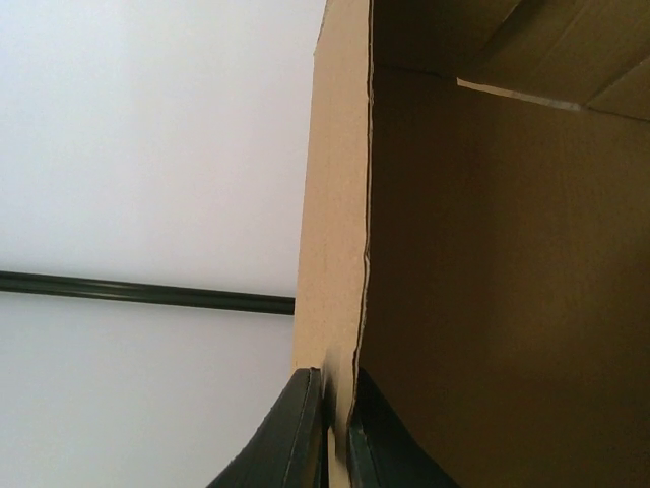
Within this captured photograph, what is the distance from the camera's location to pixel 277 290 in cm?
87.6

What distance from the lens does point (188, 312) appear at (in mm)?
835

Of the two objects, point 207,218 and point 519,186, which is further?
point 207,218

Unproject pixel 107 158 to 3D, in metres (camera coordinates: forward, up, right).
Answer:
(0.644, 0.146, -0.362)

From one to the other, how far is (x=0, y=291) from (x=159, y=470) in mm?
484

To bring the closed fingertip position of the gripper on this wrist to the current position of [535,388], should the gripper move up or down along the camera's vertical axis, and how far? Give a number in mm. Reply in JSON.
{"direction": "down", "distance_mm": 21}

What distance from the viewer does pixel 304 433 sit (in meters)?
0.063

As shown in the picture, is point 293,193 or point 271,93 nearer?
point 271,93

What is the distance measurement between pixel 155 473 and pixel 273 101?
59.8 cm

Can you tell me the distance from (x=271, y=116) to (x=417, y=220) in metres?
0.516

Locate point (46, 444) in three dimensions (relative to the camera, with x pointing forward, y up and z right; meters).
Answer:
(0.599, -0.300, -0.431)

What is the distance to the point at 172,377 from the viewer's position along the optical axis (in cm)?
72.2

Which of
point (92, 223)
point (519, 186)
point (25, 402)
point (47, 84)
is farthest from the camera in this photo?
point (92, 223)

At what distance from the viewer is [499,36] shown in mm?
158

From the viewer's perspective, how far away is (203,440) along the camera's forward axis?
65.5cm

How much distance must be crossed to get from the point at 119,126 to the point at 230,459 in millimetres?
557

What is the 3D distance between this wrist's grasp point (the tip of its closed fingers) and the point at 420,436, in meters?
0.069

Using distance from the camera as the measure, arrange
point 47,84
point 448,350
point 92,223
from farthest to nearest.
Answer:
point 92,223 > point 47,84 > point 448,350

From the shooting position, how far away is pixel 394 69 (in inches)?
6.76

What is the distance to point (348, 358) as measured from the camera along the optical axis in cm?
7.0

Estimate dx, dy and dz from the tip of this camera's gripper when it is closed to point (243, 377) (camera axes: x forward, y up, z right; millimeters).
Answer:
(660, -213, -164)

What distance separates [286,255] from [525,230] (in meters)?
0.668

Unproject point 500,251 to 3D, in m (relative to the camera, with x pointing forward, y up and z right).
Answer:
(0.165, -0.002, 0.071)

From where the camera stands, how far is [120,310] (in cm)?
79.9

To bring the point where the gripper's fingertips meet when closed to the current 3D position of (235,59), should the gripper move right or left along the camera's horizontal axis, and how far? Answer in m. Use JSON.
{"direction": "left", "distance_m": 0.135}

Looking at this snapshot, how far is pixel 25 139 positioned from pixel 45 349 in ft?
1.196

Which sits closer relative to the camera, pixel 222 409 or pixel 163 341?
pixel 222 409
